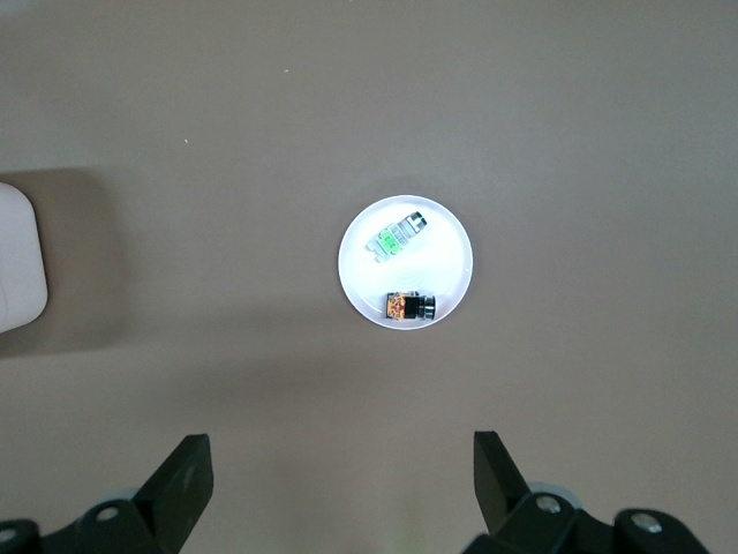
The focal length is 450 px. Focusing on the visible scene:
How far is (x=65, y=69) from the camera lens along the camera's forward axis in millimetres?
599

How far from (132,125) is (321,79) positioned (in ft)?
0.88

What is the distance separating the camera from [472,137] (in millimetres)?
613

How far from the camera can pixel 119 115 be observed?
60.6cm

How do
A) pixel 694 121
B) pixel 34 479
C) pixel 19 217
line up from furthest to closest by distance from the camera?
pixel 34 479
pixel 694 121
pixel 19 217

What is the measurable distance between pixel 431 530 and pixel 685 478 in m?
0.39

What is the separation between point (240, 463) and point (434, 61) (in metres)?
0.63

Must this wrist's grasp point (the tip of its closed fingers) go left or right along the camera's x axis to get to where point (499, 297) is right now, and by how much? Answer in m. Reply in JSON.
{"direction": "right", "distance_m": 0.193}

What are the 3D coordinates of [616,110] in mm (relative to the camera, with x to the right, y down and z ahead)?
(338, -233, 610)

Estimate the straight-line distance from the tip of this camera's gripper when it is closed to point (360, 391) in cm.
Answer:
49.4

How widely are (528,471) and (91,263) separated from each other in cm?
70.2

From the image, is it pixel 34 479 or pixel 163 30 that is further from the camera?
pixel 34 479

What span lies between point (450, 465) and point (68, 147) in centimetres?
70.6

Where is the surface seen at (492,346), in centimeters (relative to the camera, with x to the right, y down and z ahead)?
(17.5, 9.8, 64.2)

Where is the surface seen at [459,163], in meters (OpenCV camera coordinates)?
(0.122, -0.160, 0.616)

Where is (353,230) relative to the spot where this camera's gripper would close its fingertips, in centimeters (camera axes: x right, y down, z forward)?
(-1.4, -12.6, 44.7)

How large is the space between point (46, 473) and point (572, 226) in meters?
0.84

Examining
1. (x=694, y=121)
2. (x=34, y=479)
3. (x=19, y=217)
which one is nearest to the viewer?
(x=19, y=217)

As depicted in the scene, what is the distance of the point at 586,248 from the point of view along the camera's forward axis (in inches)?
24.76

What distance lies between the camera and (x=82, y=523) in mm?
101

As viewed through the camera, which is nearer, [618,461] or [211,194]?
[211,194]

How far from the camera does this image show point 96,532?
97mm

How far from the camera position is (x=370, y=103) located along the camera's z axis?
23.90 inches

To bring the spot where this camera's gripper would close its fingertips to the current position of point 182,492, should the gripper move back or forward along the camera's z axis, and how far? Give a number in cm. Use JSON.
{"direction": "back", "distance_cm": 3.7}

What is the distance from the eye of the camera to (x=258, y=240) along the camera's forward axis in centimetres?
62.4

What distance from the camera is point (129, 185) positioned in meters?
0.61
